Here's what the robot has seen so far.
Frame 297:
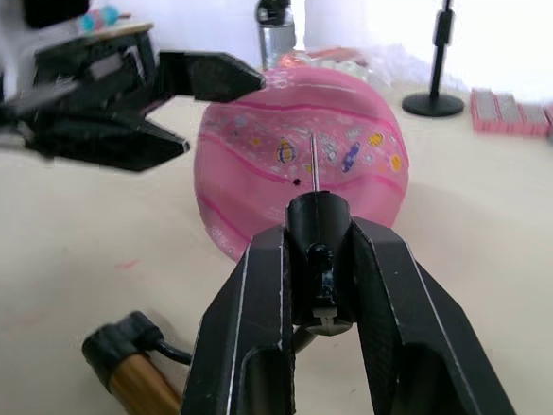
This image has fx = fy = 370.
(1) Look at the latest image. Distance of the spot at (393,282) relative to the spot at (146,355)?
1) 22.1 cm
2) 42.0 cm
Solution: 1) 22.1 cm
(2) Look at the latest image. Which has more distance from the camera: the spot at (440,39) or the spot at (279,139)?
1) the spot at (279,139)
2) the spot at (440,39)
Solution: 2) the spot at (440,39)
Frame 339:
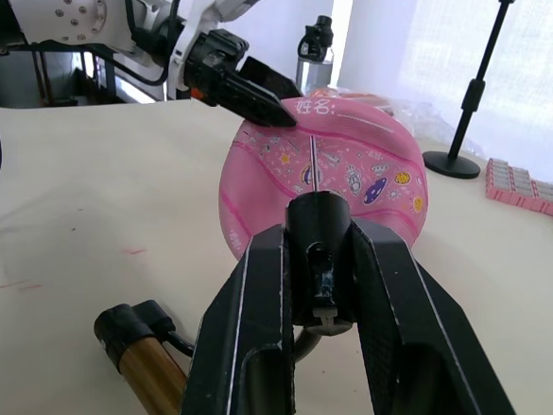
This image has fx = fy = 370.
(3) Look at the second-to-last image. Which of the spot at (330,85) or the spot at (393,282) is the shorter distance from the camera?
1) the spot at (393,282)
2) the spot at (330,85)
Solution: 1) the spot at (393,282)
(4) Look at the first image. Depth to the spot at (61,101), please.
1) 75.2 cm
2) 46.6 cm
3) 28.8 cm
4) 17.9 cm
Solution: 4) 17.9 cm
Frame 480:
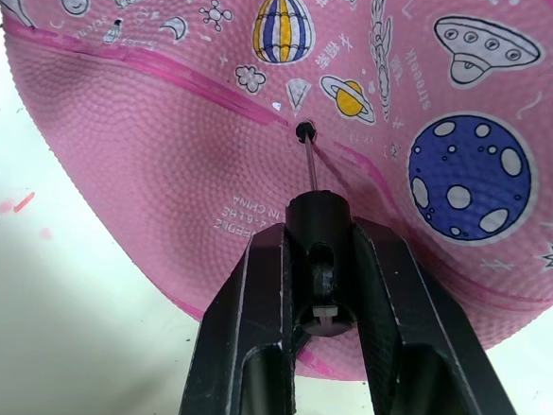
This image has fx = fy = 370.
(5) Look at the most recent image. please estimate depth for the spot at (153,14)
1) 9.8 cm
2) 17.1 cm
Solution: 1) 9.8 cm
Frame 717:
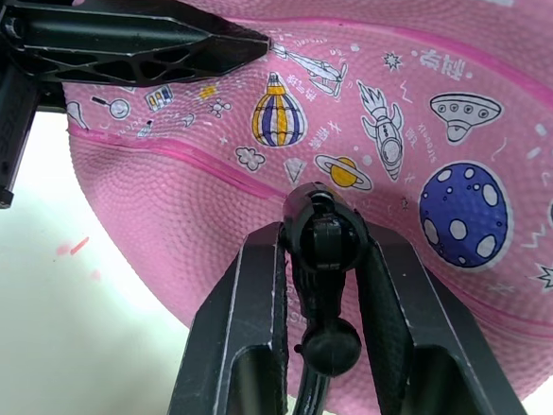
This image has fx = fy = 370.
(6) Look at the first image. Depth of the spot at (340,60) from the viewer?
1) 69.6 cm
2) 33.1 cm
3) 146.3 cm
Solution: 1) 69.6 cm
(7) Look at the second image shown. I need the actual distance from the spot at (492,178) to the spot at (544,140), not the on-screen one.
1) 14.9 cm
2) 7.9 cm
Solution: 1) 14.9 cm
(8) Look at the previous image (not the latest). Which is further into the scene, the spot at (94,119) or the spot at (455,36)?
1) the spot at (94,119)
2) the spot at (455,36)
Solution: 1) the spot at (94,119)
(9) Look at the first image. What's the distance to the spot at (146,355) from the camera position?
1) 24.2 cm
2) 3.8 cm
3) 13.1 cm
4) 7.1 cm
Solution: 1) 24.2 cm
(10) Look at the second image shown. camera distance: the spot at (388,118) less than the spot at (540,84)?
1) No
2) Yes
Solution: 2) Yes
